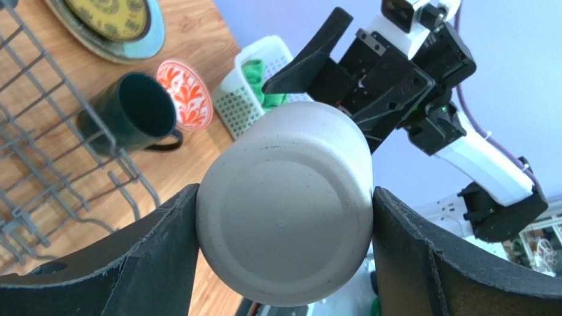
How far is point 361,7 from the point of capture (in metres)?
0.854

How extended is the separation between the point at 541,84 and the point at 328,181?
897mm

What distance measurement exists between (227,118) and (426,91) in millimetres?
433

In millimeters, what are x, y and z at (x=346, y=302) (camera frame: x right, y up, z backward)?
(152, -337, -910)

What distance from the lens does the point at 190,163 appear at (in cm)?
62.9

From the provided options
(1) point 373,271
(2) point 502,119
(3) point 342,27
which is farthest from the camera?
(1) point 373,271

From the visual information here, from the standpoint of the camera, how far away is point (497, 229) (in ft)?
1.999

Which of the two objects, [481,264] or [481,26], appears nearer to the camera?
[481,264]

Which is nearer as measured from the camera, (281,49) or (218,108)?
(218,108)

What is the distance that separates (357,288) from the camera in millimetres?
997

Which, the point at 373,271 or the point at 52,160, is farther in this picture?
the point at 373,271

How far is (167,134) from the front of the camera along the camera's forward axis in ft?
1.578

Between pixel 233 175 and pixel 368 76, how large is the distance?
1.016 ft

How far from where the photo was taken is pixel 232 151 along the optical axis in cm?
12.6

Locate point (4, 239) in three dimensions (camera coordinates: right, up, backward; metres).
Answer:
(-0.260, -0.076, -0.369)

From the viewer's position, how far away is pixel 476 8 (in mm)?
786

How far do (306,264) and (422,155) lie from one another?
3.010 ft

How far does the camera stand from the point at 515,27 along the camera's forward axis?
0.780m

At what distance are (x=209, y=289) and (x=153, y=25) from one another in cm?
41.8

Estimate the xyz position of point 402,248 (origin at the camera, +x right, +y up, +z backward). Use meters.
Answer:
(0.033, -0.024, -0.104)

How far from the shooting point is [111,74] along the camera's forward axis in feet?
1.806

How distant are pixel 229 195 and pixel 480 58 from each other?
0.863 m

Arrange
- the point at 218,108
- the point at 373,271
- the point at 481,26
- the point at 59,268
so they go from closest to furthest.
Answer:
the point at 59,268, the point at 218,108, the point at 481,26, the point at 373,271
